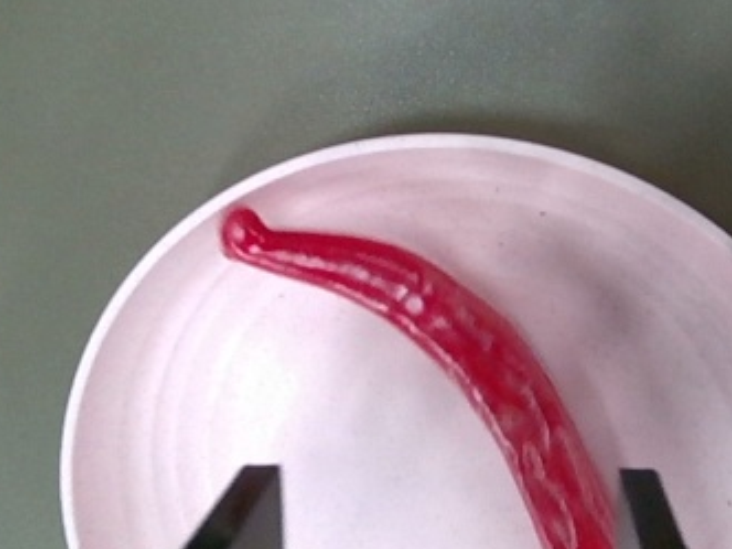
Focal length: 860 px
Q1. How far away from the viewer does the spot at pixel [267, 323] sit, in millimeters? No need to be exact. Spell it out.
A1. Two hundred twenty-five millimetres

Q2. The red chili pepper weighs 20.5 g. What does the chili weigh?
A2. 20.5 g

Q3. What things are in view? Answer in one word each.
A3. Chili, plate, table, gripper

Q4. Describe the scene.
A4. A glossy, curved red chili pepper lies on a round, pale pinkish-white plate. The plate sits on a plain grey-green surface. Two dark gripper tips show at the bottom of the view.

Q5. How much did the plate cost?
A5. I can't tell the plate's price from a photo.

